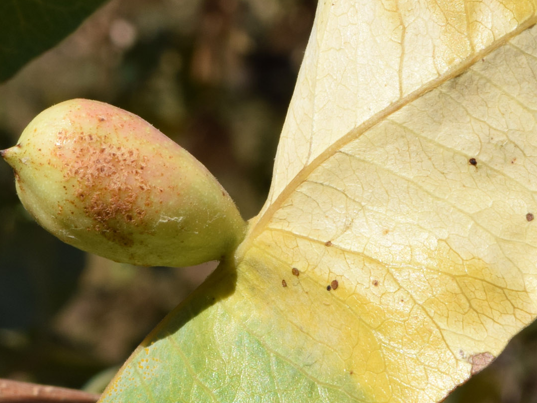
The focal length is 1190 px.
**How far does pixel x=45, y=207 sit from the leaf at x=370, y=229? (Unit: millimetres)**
32

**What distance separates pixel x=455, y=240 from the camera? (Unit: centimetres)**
11.6

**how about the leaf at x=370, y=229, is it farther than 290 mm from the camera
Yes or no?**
no

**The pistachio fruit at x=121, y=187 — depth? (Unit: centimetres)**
11.5

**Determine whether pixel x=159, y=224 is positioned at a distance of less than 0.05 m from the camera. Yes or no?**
no

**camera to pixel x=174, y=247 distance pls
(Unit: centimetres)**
12.1

